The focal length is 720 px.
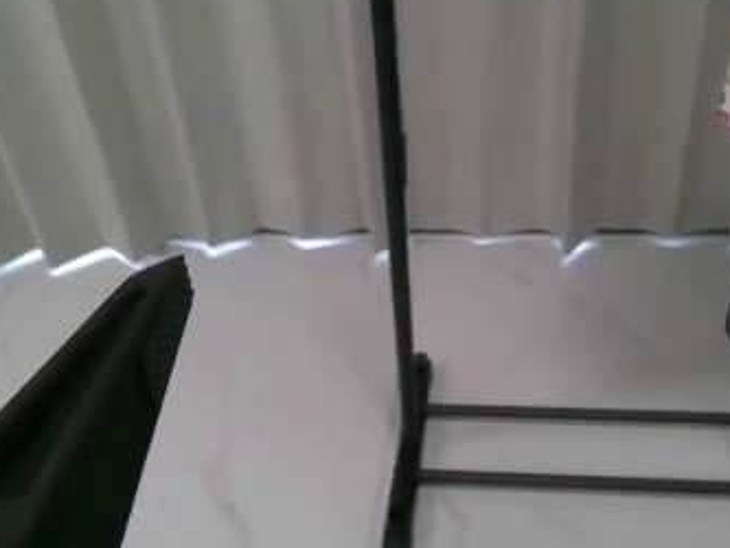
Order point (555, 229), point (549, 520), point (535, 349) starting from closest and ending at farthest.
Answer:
point (549, 520), point (535, 349), point (555, 229)

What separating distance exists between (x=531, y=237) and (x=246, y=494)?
0.880 m

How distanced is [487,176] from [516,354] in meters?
0.448

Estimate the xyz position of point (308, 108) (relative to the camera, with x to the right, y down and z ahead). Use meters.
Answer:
(-0.114, -0.340, 1.491)

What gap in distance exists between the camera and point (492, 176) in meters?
1.544

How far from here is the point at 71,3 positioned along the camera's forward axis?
138.4 cm

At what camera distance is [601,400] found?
115.8 cm

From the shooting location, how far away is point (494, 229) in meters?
1.616

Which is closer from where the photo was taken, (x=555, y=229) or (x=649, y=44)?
(x=649, y=44)

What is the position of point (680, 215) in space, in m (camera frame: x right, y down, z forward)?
(0.697, -0.127, 1.532)

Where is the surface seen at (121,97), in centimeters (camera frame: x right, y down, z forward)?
(-50.1, -36.5, 151.5)

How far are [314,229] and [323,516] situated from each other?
0.790 m

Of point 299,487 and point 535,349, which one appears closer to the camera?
point 299,487

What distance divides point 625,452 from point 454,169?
28.74 inches

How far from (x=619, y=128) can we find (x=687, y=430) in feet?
2.160

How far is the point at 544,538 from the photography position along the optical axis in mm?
943

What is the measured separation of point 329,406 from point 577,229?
0.706 metres

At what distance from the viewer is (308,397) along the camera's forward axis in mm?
1218

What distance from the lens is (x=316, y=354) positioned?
4.313 feet

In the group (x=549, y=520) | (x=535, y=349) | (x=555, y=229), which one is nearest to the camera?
(x=549, y=520)

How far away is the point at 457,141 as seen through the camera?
4.959 ft

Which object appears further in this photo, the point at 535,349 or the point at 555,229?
the point at 555,229

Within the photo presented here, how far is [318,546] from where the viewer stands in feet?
3.162
